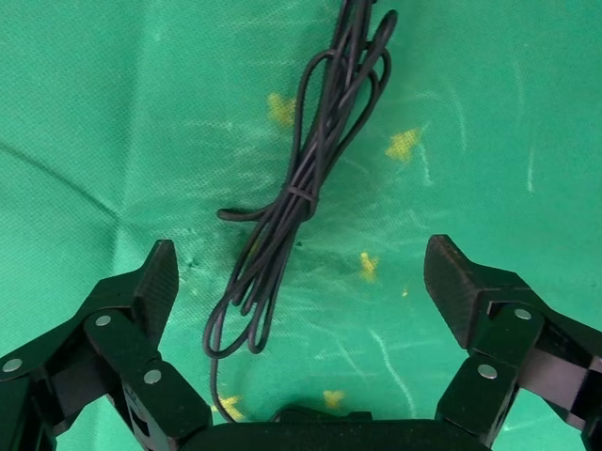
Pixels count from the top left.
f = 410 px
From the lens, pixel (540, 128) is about 7.7 in away.
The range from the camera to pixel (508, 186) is 8.0 in.
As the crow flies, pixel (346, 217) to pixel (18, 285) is 5.5 in.
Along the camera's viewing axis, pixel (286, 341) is 7.8 in out.
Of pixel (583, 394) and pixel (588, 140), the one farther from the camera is pixel (588, 140).
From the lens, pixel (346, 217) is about 7.3 in away.
